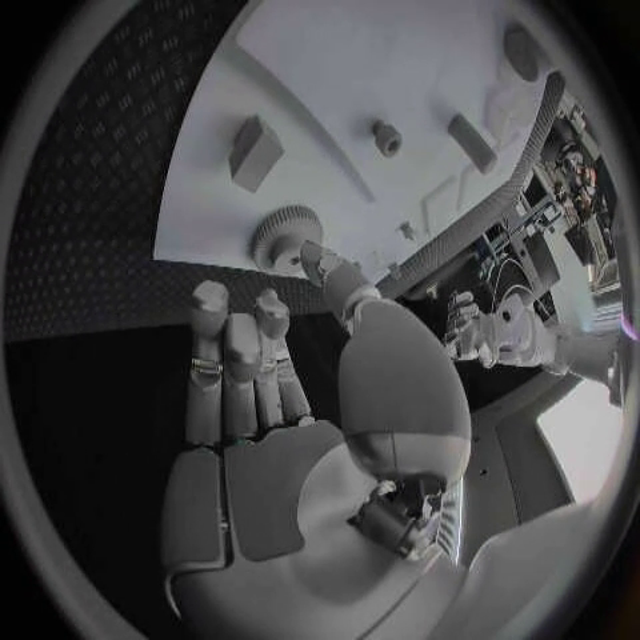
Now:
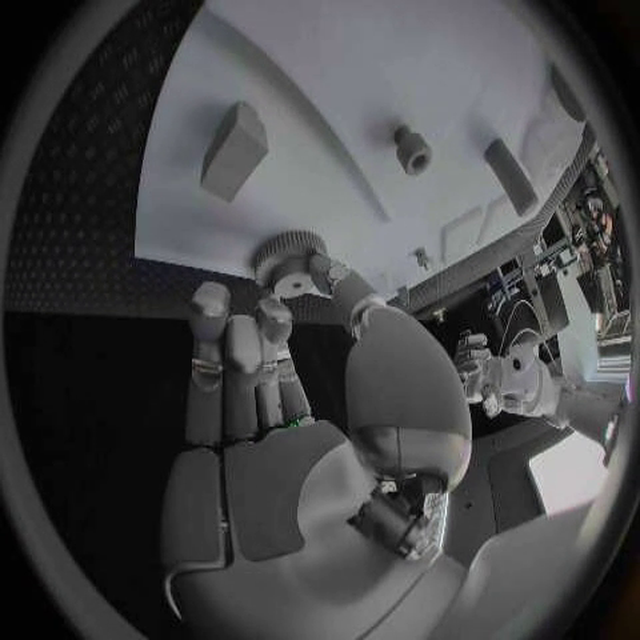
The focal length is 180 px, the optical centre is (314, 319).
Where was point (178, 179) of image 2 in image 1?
[198, 181]
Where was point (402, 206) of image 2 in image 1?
[384, 184]
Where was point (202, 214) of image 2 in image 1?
[217, 211]
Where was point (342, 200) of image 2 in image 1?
[334, 187]
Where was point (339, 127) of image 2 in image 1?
[331, 128]
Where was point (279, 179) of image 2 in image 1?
[283, 175]
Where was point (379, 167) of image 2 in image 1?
[362, 155]
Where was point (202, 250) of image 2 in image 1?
[215, 246]
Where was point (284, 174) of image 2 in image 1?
[287, 170]
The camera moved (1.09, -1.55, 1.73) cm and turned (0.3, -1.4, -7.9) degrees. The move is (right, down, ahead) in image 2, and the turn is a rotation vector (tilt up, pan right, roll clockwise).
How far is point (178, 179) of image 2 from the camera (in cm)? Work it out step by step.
In image 1: (198, 181)
Lens distortion: too large to triangulate
Depth by eye ≈ 5.8 cm
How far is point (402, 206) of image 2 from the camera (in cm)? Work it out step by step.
In image 1: (384, 184)
Lens distortion: too large to triangulate
Depth by eye ≈ 9.9 cm
